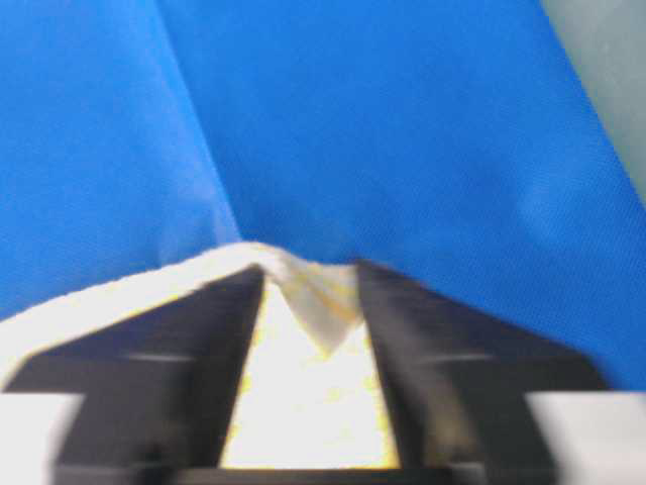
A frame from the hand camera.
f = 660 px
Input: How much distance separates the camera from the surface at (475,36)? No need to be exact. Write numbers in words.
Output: twenty-eight centimetres
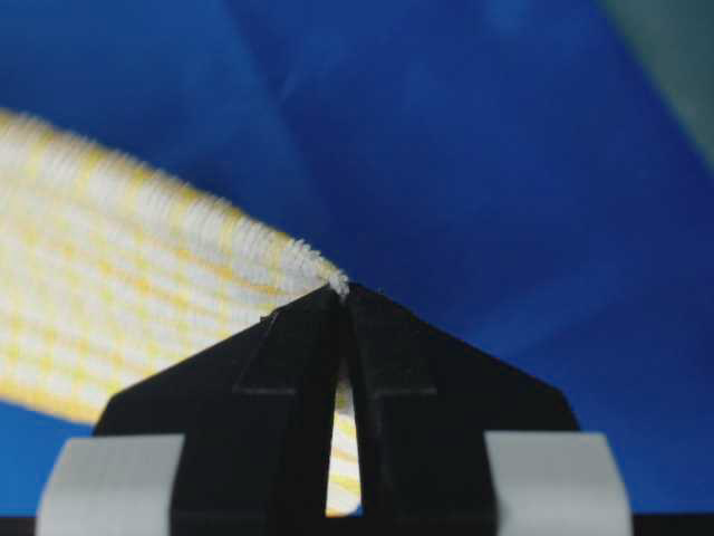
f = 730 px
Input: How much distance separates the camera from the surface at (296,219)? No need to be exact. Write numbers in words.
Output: thirty centimetres
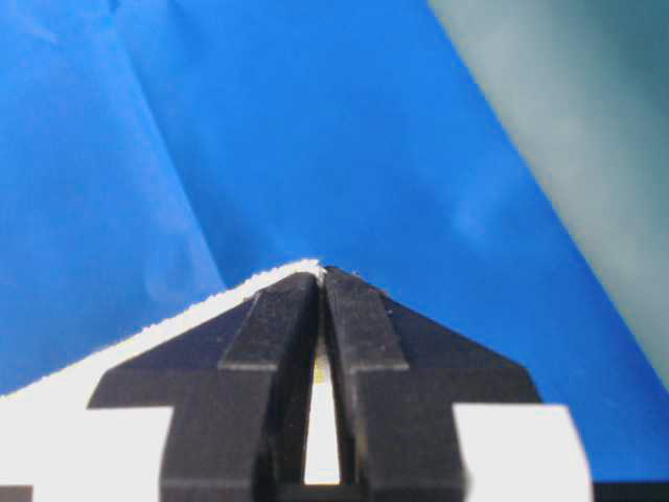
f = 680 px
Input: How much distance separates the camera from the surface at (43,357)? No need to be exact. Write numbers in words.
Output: twenty-eight centimetres
